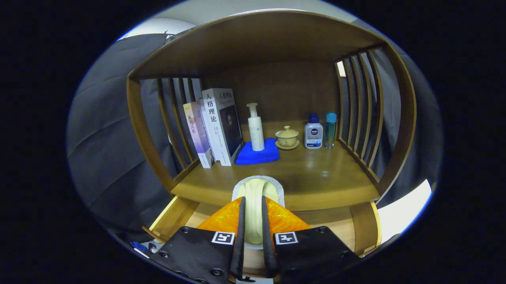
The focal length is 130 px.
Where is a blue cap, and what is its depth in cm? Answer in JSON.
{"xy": [331, 117], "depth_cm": 34.7}
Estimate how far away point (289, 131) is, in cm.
41.9
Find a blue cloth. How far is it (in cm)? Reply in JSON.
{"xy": [250, 157], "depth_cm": 39.1}
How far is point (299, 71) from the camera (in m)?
0.37
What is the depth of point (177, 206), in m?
0.28
